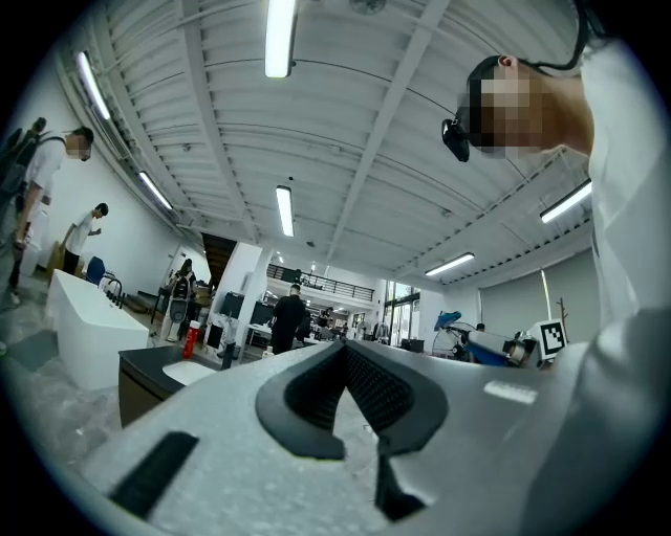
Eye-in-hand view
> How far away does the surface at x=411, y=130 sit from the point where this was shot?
roughly 1.154 m
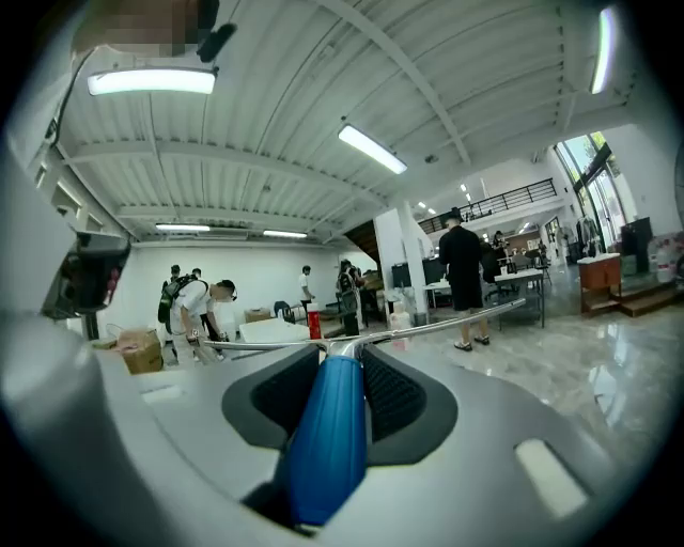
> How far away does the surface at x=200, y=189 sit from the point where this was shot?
roughly 2.116 m
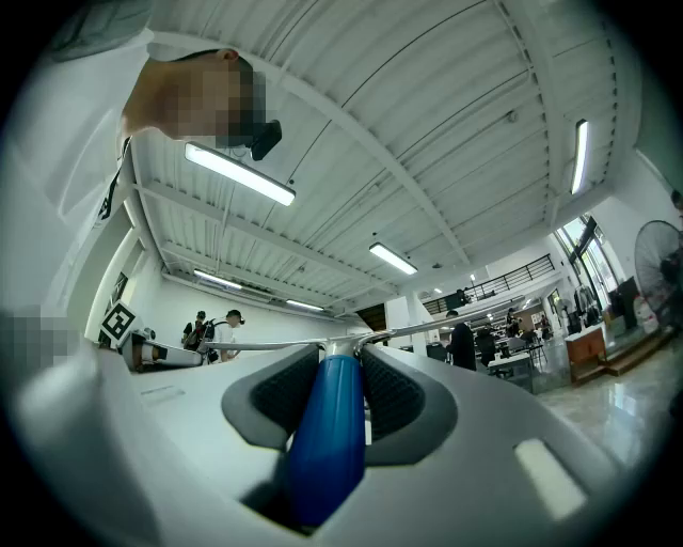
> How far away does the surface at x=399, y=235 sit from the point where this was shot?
roughly 2.521 m
